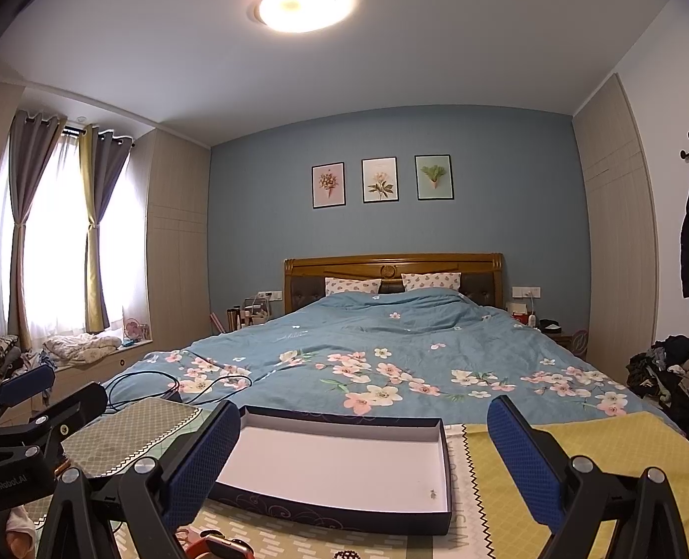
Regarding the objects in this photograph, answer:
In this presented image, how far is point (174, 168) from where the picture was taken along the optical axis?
247.5 cm

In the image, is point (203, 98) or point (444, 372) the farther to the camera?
point (203, 98)

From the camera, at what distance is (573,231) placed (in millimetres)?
2044

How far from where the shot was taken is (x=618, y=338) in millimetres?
1512

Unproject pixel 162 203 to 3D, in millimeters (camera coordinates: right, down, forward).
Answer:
(-1646, -736, 2361)

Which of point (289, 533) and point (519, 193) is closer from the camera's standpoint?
point (289, 533)

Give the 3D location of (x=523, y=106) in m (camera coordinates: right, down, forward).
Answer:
(1.562, -1.639, 2.093)

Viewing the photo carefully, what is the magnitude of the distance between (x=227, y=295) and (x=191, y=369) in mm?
2032

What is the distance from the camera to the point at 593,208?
187.9 cm

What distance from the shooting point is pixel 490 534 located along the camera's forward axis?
17.3cm

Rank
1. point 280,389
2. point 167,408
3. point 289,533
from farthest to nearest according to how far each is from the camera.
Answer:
point 280,389 → point 167,408 → point 289,533

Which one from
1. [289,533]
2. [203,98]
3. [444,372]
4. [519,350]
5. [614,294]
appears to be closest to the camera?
[289,533]

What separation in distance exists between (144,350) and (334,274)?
1.742 metres

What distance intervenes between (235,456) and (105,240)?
105.10 inches

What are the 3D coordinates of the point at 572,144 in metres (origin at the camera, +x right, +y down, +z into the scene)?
(2.015, -1.322, 1.998)

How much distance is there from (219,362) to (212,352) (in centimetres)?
12.9

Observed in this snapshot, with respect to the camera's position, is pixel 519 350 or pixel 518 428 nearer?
pixel 518 428

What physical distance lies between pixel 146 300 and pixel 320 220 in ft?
5.459

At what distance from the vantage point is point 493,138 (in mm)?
2220

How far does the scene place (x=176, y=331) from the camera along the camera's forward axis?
2490 millimetres

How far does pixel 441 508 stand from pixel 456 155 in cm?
259.7

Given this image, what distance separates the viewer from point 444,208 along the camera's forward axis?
7.739ft

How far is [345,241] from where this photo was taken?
2.589 metres
